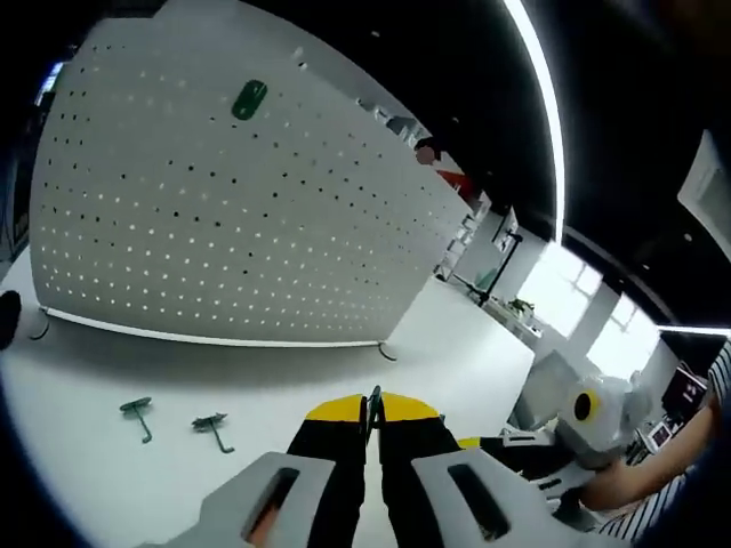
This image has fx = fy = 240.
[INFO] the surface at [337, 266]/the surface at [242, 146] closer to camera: surface at [242, 146]
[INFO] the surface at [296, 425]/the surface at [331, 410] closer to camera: surface at [331, 410]
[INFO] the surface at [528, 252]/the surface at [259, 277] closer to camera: surface at [259, 277]
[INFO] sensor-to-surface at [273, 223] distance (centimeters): 26.5
